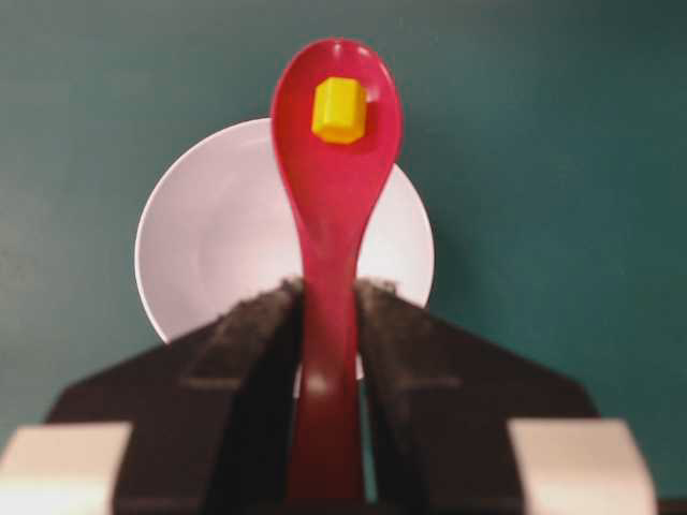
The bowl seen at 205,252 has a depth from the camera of forty centimetres.
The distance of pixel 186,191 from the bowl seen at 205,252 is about four centimetres.
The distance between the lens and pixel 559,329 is forty-three centimetres.
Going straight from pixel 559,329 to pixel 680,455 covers ten centimetres.
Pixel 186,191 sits thirty-eight centimetres from the camera.
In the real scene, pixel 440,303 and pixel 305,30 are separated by twenty-one centimetres, point to point.
